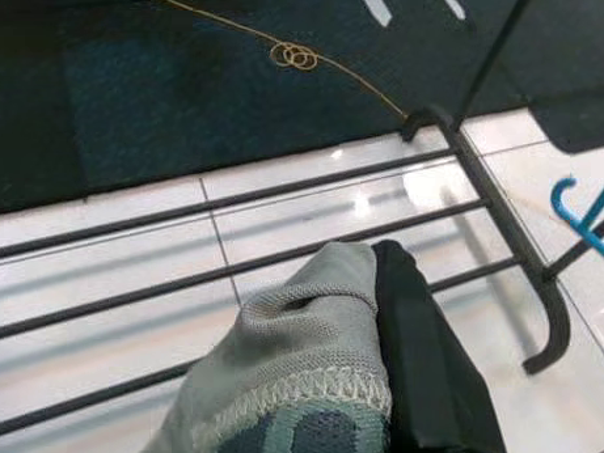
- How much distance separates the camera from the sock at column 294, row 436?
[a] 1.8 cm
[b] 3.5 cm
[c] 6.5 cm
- c
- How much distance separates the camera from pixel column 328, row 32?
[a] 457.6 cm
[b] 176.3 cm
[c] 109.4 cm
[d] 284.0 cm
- c
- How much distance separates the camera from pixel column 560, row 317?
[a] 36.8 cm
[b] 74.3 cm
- b
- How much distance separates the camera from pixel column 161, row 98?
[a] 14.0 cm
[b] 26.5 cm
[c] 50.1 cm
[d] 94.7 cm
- d
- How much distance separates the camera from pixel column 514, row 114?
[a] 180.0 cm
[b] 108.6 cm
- b
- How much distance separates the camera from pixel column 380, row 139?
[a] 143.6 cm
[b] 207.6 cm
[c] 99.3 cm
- c
